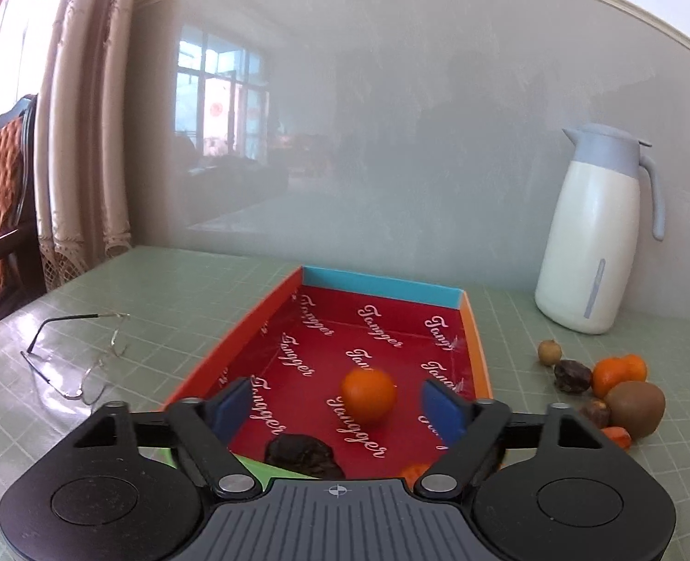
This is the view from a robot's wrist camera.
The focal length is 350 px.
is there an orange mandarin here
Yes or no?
yes
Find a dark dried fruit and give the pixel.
(x=302, y=453)
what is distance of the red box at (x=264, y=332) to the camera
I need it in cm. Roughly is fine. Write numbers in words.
twenty-seven centimetres
